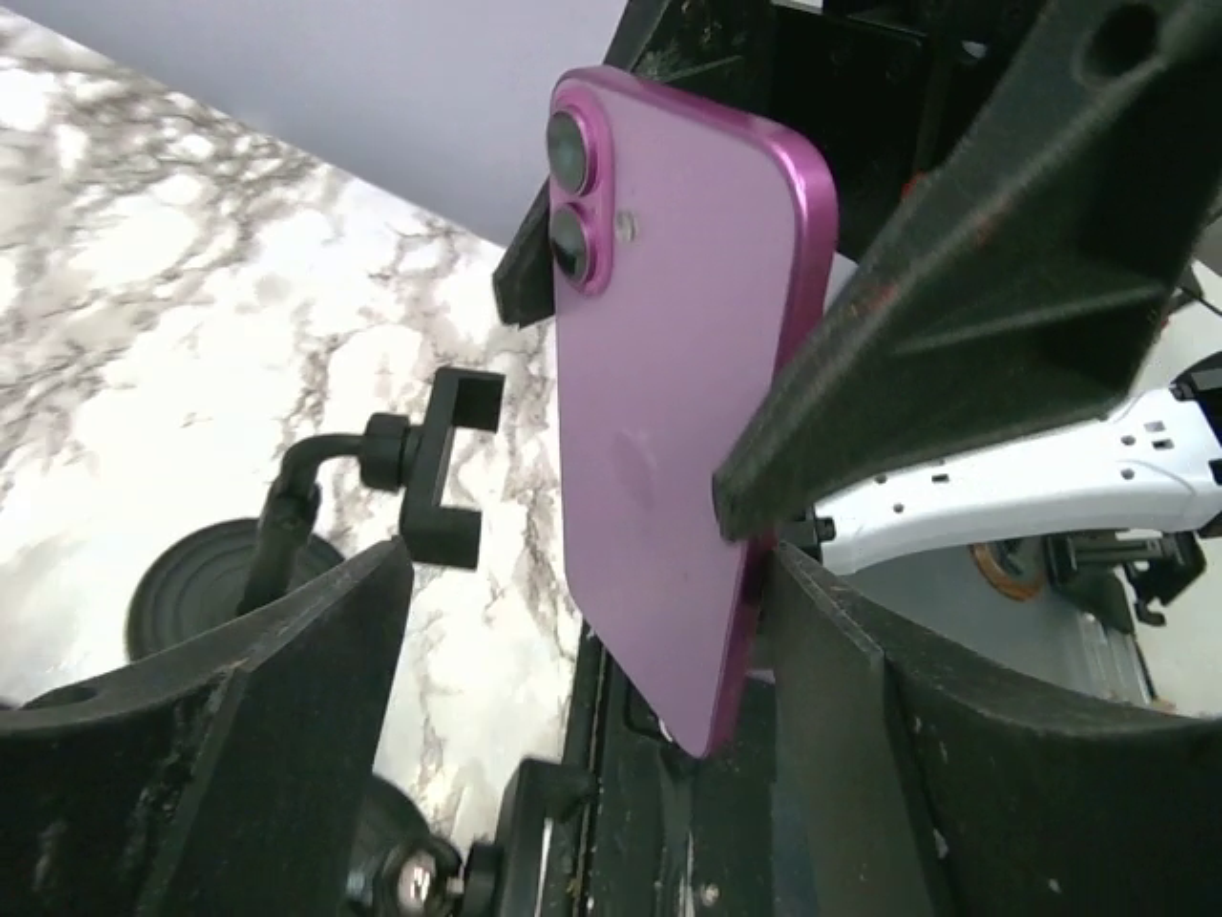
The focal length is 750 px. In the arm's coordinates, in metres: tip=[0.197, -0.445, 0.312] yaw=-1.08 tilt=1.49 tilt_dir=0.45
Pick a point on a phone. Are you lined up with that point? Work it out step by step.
Phone: at (694, 224)
Where the gripper would land, going straight down: (584, 562)
Gap right in the picture ≈ -0.010 m (measured in the arm's xy plane; from this camera angle, the point appears right of the landing spot)
Gap up in the picture ≈ 0.027 m
Picture right, in the arm's axes = (cos(yaw), sin(yaw)) = (cos(-1.08), sin(-1.08)) = (0.471, -0.882)
Picture up, in the arm's axes = (-sin(yaw), cos(yaw)) = (0.882, 0.471)
Move = gap right × picture right + gap up × picture up = -0.010 × (0.471, -0.882) + 0.027 × (0.882, 0.471) = (0.019, 0.022) m
Target = tip + move = (0.197, -0.445) + (0.019, 0.022) = (0.216, -0.423) m
Length of the move = √(0.019² + 0.022²) = 0.029 m
Lined up (within 0.02 m)? 0.029 ≥ 0.02, so no
